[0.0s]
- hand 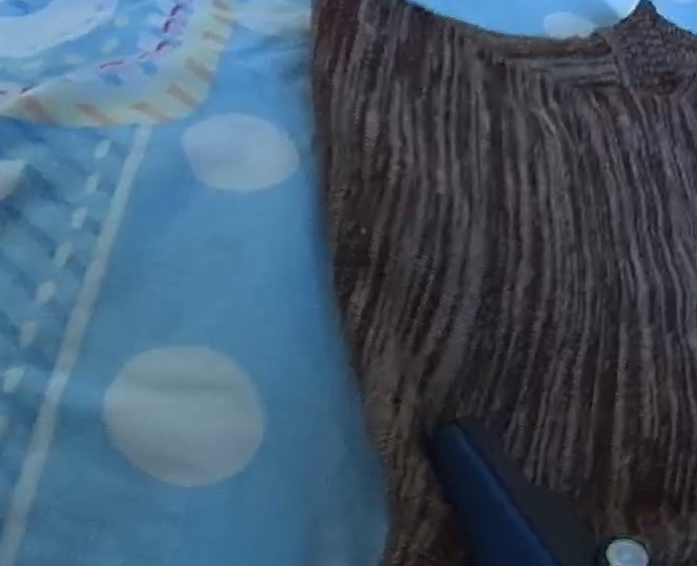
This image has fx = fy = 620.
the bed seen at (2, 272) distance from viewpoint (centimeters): 12.1
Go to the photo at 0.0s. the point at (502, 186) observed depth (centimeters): 15.2
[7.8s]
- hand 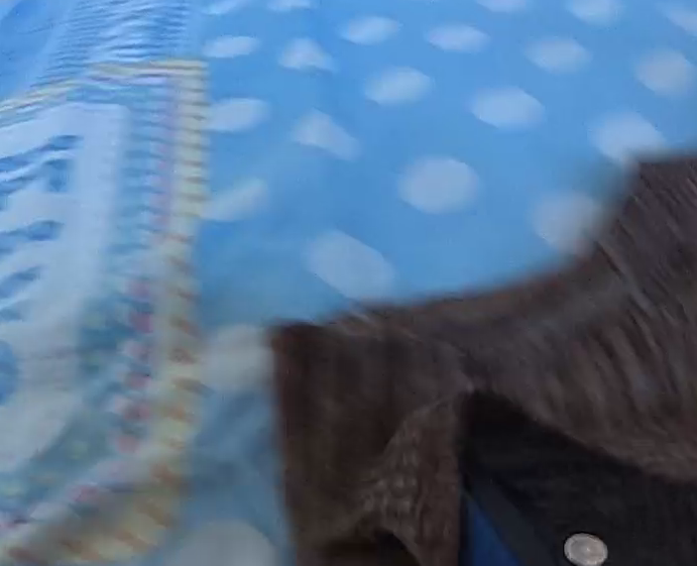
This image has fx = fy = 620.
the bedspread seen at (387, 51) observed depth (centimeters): 31.7
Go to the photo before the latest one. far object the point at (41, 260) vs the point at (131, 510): point at (41, 260)
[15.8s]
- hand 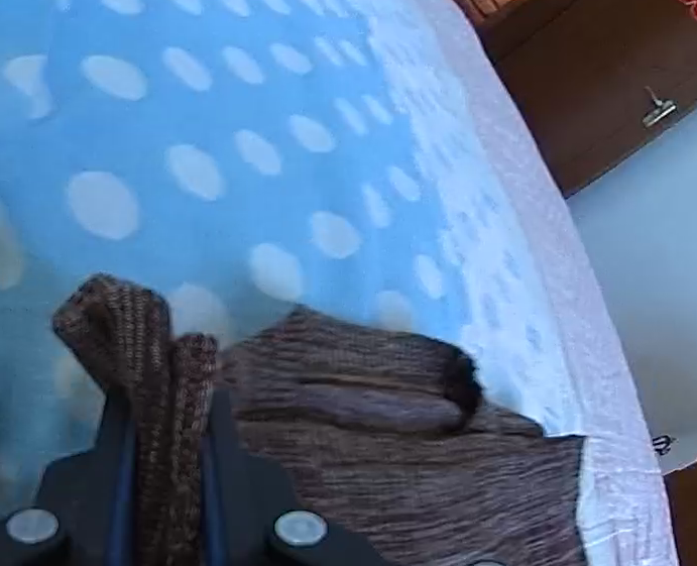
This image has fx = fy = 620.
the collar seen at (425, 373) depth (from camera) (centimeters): 31.1
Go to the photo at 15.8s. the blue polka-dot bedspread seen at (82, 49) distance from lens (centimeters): 24.0
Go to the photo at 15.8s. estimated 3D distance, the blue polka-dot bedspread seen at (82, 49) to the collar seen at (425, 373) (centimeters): 22.6
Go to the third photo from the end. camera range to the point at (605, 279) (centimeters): 14.5
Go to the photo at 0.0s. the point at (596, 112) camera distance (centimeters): 18.6
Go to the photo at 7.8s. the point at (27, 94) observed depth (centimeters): 35.5
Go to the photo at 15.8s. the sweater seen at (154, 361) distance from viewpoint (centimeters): 10.9
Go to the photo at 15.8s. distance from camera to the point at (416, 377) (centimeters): 30.4
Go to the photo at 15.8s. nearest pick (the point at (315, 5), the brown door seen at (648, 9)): point at (315, 5)
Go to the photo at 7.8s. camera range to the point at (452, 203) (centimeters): 23.5
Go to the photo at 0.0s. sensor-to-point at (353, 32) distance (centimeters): 16.5
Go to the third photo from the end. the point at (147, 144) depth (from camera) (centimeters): 15.0
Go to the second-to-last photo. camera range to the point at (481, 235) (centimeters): 22.2
